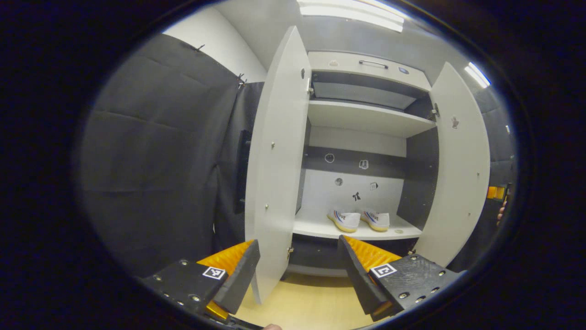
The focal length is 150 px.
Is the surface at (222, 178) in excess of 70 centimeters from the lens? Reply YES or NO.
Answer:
YES.
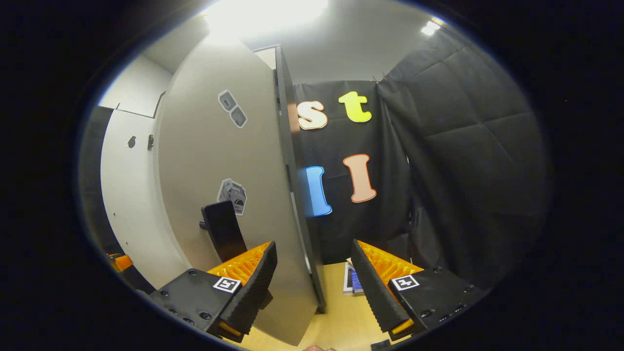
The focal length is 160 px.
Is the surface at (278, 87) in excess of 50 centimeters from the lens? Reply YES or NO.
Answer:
NO.
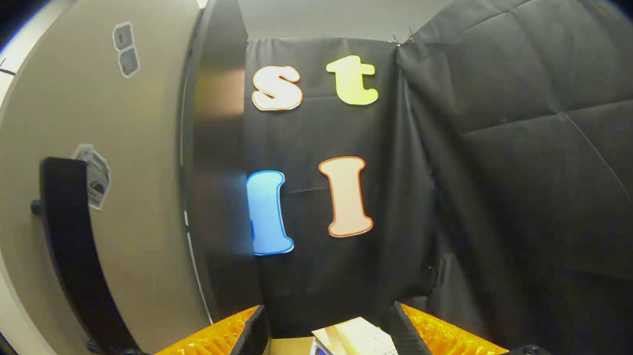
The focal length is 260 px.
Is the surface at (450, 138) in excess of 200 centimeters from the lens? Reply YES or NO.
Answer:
NO.
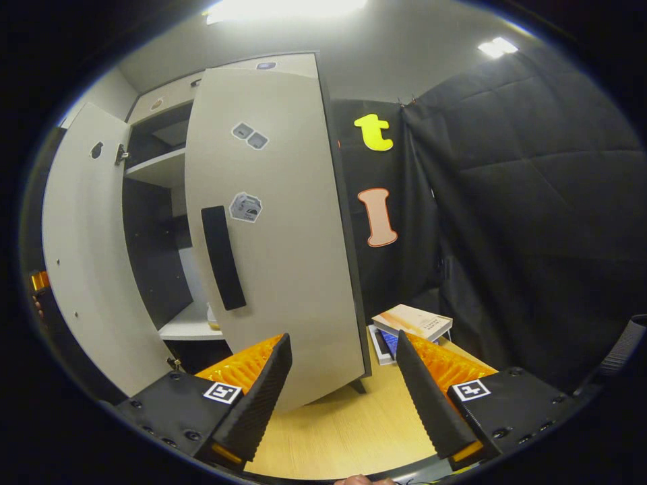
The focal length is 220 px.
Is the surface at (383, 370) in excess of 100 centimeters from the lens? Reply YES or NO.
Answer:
NO.
